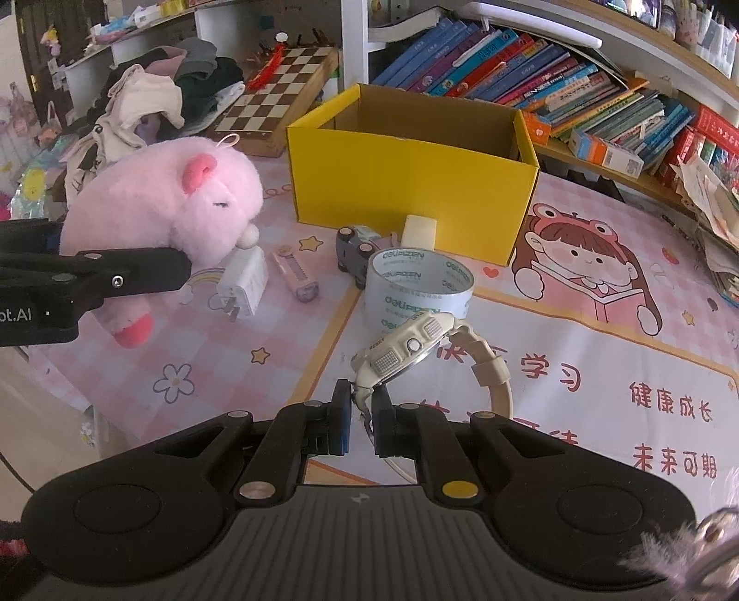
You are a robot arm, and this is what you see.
1. Would taping a card over the right half of the image leave the pig mostly uncovered?
yes
2. Would the cream digital watch need a longer hook than the pale block at pixel (418,230) to pull it in to the camera?
no
3. After the wrist spins the camera half a turn around its viewing axis, where would the white charger plug be relative to the toy car: right or left?
right
4. If the white charger plug were exchanged with the pale block at pixel (418,230), would the white charger plug have to travel leftward in the camera's view?
no
5. If a flashlight at the cream digital watch were aimed straight at the pig, which way across the photo would its beam point, right or left?
left
